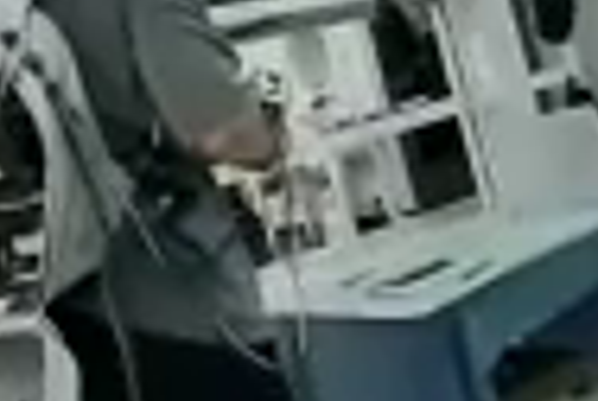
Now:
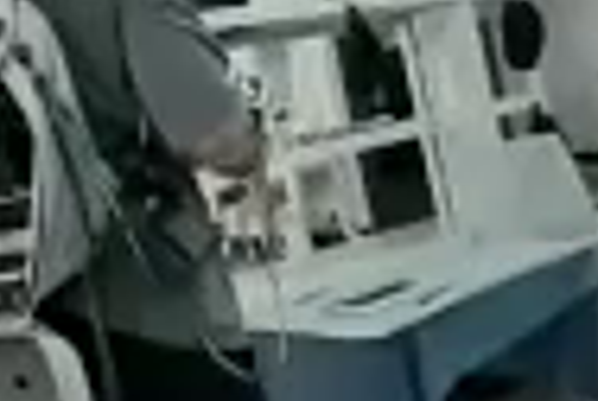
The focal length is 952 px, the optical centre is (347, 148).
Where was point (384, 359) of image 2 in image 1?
[429, 337]
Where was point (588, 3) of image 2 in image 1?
out of view
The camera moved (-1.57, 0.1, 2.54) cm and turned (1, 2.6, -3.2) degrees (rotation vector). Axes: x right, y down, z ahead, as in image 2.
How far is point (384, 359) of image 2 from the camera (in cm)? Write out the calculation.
Same point in image 1: (429, 337)
Lens distortion: small
Corrected for the turn = (429, 337) rotated by (-1, -2.6, 3.2) degrees = (375, 357)
Shift in x = 375 - 384 = -9 px, too small to triangulate
Depth ≈ 183.9 cm
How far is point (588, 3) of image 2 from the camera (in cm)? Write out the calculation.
Same point in image 1: out of view, so can't triangulate
Depth ≈ 525.8 cm
